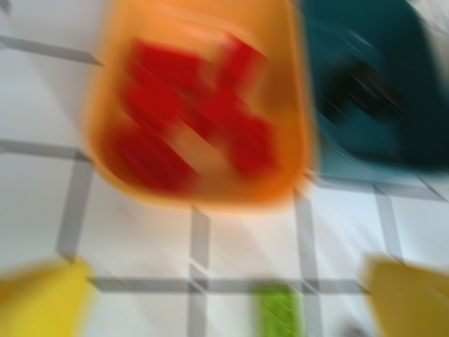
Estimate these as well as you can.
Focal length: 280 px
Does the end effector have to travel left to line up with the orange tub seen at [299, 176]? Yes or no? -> no
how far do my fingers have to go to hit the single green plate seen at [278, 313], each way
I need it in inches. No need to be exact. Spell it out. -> right two inches, down five inches, forward three inches
